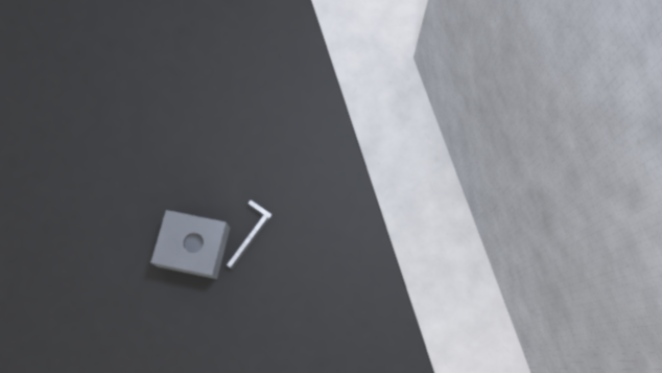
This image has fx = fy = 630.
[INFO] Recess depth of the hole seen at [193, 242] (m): 0.008 meters
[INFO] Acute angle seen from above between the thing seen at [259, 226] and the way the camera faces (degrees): 36°
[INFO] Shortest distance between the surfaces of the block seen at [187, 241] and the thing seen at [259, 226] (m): 0.006 meters
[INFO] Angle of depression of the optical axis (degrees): 74°
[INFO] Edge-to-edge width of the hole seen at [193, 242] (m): 0.020 meters
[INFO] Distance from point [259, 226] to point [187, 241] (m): 0.074 meters
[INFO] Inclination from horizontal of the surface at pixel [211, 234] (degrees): 0°
